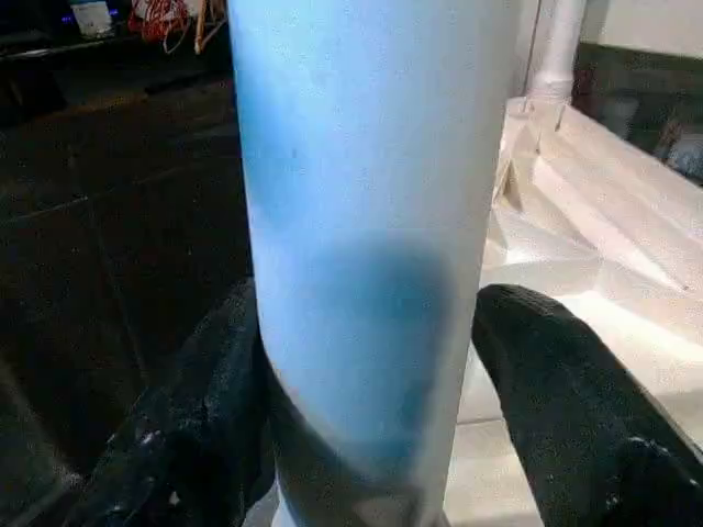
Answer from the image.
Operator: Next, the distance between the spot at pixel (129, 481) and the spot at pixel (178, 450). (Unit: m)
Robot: 0.006
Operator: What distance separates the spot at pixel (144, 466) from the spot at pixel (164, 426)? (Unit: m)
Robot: 0.005
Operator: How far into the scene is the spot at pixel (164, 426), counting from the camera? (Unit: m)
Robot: 0.058
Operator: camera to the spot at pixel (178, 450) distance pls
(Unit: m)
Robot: 0.057
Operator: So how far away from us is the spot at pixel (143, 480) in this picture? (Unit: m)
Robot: 0.053
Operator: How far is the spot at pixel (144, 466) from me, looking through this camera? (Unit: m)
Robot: 0.054
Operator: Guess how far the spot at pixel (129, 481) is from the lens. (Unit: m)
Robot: 0.053
